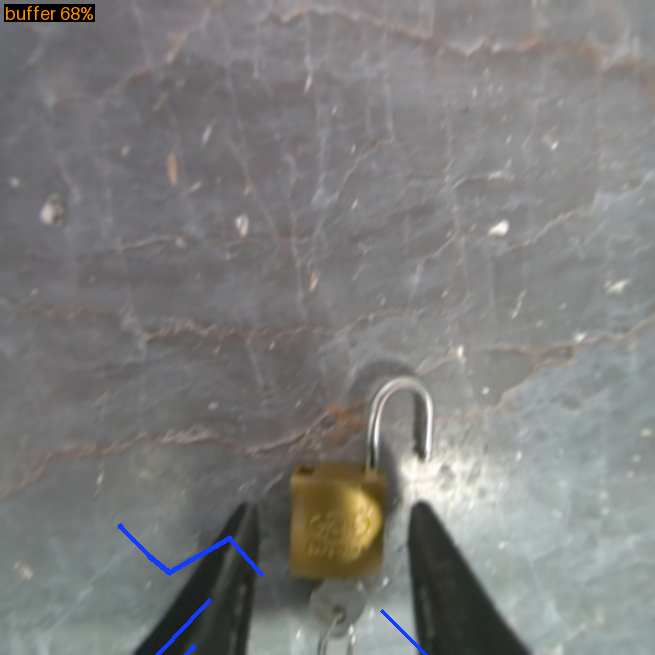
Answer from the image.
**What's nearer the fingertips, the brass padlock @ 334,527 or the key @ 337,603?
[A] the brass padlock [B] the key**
A

